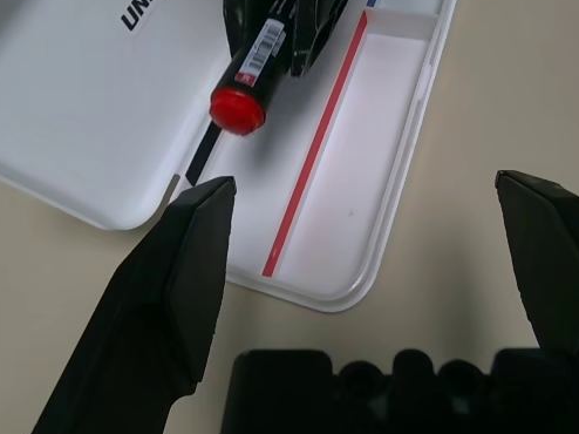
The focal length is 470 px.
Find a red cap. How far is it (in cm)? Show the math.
Location: (237, 112)
Opposite edges: (211, 103), (264, 121)
Size in the image = √((264 - 211)² + (121 - 103)²) = 56 px
Real size ≈ 1.7 cm
Depth = focal length × real size / size in the image = 470 × 1.7 / 56 = 14.3 cm
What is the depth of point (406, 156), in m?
0.196
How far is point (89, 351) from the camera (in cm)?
6.9
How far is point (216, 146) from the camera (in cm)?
20.3
